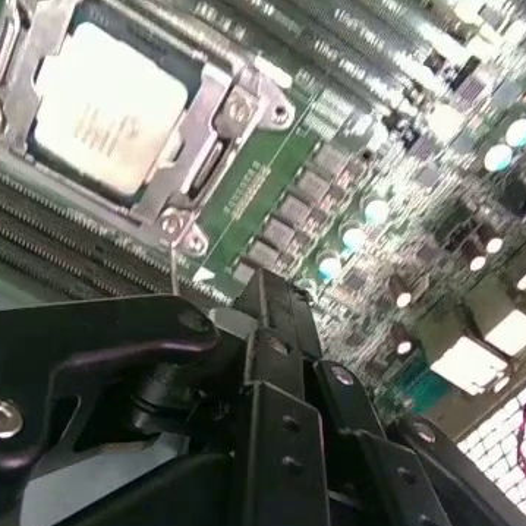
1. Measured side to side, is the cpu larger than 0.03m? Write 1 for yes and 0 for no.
1
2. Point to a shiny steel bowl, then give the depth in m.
I can't tell, because I don't see any shiny steel bowl.
